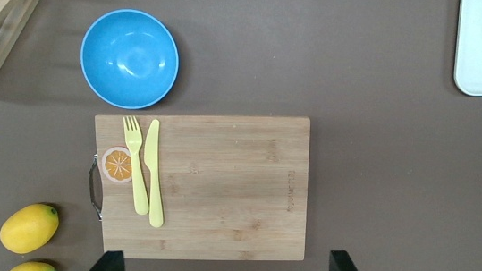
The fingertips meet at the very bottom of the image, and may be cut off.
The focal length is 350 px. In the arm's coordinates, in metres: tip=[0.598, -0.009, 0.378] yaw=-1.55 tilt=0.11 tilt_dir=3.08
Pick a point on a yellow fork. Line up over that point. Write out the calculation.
Yellow fork: at (132, 131)
Spot straight below the gripper: (245, 119)
Error right in the image ~ -0.170 m
Error up in the image ~ -0.014 m
Image right, in the arm's axes = (cos(yaw), sin(yaw)) = (cos(-1.55), sin(-1.55)) = (0.021, -1.000)
Image up, in the arm's axes = (-sin(yaw), cos(yaw)) = (1.000, 0.021)
Move = error right * image right + error up * image up = -0.170 * (0.021, -1.000) + (-0.014) * (1.000, 0.021) = (-0.018, 0.170) m
Goal = tip + move = (0.598, -0.009) + (-0.018, 0.170) = (0.580, 0.161) m
Distance to move = sqrt((-0.018)**2 + 0.170**2) = 0.171 m
Lined up already (within 0.02 m)? 0.171 >= 0.02, so no
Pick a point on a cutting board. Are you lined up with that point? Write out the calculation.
Cutting board: at (233, 172)
Spot straight below the gripper: (245, 119)
Error right in the image ~ -0.019 m
Error up in the image ~ -0.082 m
Image right, in the arm's axes = (cos(yaw), sin(yaw)) = (cos(-1.55), sin(-1.55)) = (0.021, -1.000)
Image up, in the arm's axes = (-sin(yaw), cos(yaw)) = (1.000, 0.021)
Move = error right * image right + error up * image up = -0.019 * (0.021, -1.000) + (-0.082) * (1.000, 0.021) = (-0.082, 0.017) m
Goal = tip + move = (0.598, -0.009) + (-0.082, 0.017) = (0.516, 0.008) m
Distance to move = sqrt((-0.082)**2 + 0.017**2) = 0.084 m
Lined up (within 0.02 m)? 0.084 >= 0.02, so no
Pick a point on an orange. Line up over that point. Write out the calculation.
Orange: at (116, 161)
Spot straight below the gripper: (245, 119)
Error right in the image ~ -0.199 m
Error up in the image ~ -0.061 m
Image right, in the arm's axes = (cos(yaw), sin(yaw)) = (cos(-1.55), sin(-1.55)) = (0.021, -1.000)
Image up, in the arm's axes = (-sin(yaw), cos(yaw)) = (1.000, 0.021)
Move = error right * image right + error up * image up = -0.199 * (0.021, -1.000) + (-0.061) * (1.000, 0.021) = (-0.065, 0.198) m
Goal = tip + move = (0.598, -0.009) + (-0.065, 0.198) = (0.533, 0.189) m
Distance to move = sqrt((-0.065)**2 + 0.198**2) = 0.208 m
Lined up already (within 0.02 m)? 0.208 >= 0.02, so no
